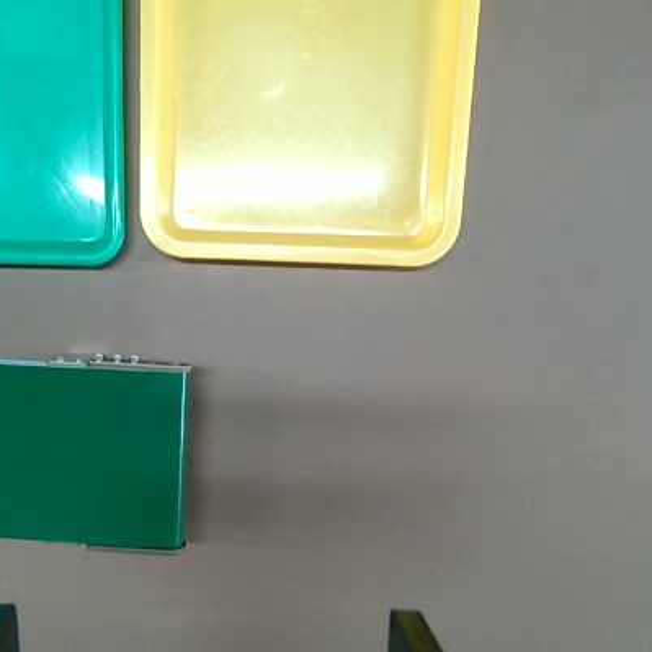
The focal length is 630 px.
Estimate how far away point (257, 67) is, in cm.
52.5
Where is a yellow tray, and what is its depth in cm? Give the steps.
Position in the image: (306, 121)
Endpoints: (142, 133), (468, 133)
Apparent size = 468 - 142 = 326 px
Physical size: about 26.5 cm
Depth = focal length * physical size / apparent size = 630 * 26.5 / 326 = 51.2 cm
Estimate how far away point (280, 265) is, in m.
0.55
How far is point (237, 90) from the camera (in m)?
0.53
